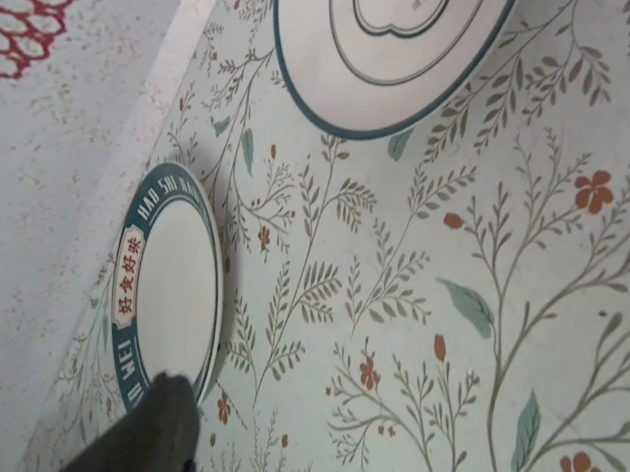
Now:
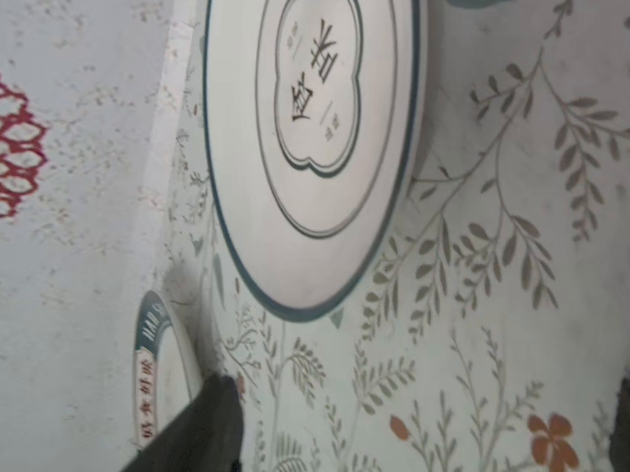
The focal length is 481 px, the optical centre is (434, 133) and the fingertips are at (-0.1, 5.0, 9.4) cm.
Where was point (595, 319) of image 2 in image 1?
out of view
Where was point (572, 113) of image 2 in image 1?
out of view
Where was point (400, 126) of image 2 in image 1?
out of view
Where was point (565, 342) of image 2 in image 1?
[613, 122]
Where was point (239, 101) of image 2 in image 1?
out of view
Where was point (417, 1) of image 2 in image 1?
out of view
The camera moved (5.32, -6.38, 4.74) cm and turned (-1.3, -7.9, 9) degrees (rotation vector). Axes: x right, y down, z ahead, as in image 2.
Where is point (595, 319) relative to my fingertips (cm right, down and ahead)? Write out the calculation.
Match in image 1: out of view, so can't triangulate
Depth ≈ 10.5 cm
Right of the camera ≈ 3.5 cm
Down from the camera ≈ 3.8 cm
From the fingertips = (right, down, depth) − fingertips = (3.5, 3.8, 10.5) − (-0.1, 5.0, 9.4) = (3.6, -1.2, 1.1) cm
Between the fingers? maybe
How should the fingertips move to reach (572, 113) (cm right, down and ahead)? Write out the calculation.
Match in image 1: out of view, so can't triangulate
Depth ≈ 10.9 cm
Right of the camera = (x − centre x) × depth / focal length = (572 − 434) × 10.9 / 481 = 3.1 cm
Down from the camera = (y − centre y) × depth / focal length = (113 − 133) × 10.9 / 481 = -0.5 cm
From the fingertips = (right, down, depth) − fingertips = (3.1, -0.5, 10.9) − (-0.1, 5.0, 9.4) = (3.2, -5.5, 1.5) cm
Between the fingers? no
